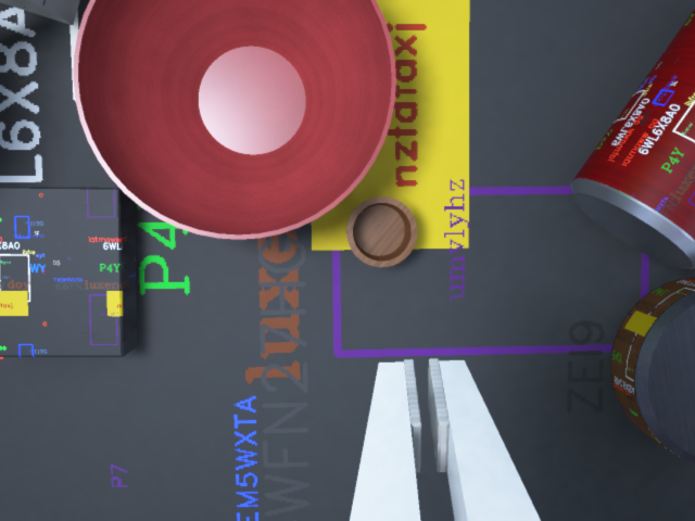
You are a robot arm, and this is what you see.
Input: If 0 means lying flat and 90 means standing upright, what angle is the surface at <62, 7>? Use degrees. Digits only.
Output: 90
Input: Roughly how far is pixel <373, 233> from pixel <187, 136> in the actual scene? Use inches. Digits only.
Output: 3.8
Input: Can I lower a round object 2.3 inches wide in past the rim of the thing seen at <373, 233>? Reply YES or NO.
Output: NO
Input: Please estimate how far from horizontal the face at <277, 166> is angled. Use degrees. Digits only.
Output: 43
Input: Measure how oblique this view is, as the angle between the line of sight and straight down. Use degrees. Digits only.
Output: 5
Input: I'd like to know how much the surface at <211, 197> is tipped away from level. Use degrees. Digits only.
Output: 54
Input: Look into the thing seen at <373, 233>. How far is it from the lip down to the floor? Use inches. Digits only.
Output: 0.6
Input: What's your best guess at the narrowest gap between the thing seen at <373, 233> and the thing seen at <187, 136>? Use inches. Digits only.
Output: 0.8
